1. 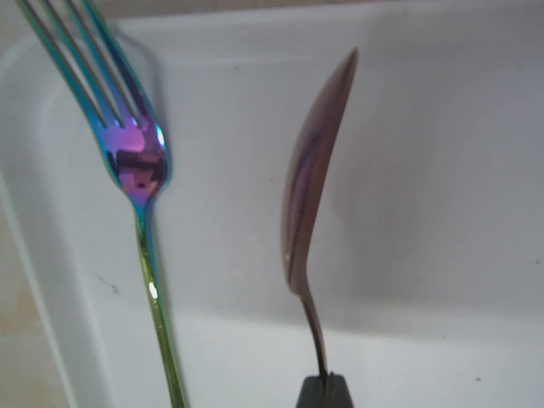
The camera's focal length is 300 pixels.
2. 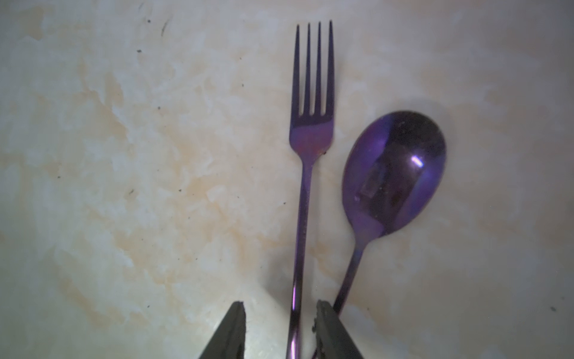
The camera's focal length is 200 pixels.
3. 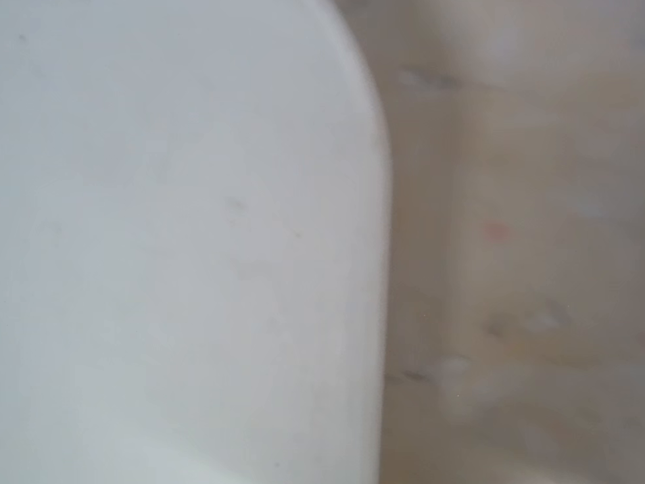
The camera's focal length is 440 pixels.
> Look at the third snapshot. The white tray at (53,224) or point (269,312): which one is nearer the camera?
That would be point (269,312).
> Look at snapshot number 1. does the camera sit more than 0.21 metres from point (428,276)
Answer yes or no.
No
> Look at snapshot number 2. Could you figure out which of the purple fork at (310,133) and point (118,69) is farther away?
Point (118,69) is further away.
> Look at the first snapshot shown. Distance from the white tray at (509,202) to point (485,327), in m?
My estimate is 0.043 metres.
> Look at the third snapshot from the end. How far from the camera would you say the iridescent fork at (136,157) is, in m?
Roughly 0.106 metres.
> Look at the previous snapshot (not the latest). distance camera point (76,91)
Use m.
About 0.150 metres from the camera.
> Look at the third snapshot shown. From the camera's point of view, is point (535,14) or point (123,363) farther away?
Point (123,363) sits farther back.
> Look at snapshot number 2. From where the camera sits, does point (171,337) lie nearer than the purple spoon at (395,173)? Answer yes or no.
No
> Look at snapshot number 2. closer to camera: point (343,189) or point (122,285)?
Point (343,189).
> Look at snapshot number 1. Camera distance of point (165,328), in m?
Somewhere near 0.128 metres.
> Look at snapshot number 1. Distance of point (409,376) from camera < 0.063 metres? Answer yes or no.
No
